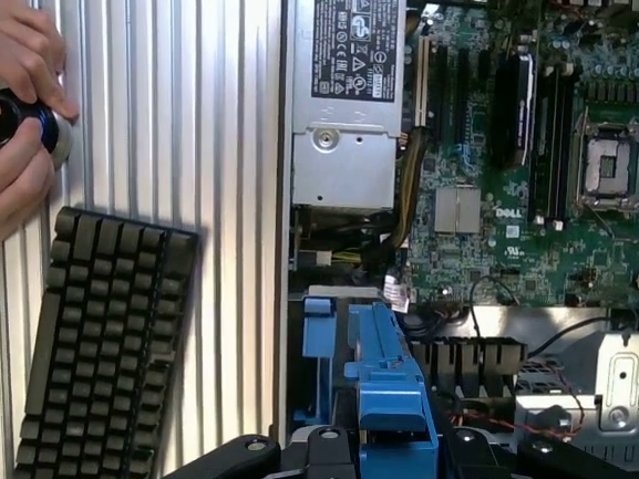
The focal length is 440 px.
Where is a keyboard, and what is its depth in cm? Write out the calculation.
Position in the image: (101, 353)
Opposite edges: (32, 365), (170, 389)
Size in pixels = sqrt((170 - 32)^2 + (389 - 365)^2) = 140 px
True size: about 12.3 cm
Distance from the camera = focal length * true size / size in pixels = 440 * 12.3 / 140 = 38.7 cm
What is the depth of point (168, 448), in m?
0.444
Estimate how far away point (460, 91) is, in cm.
41.6
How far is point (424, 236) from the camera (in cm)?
42.6
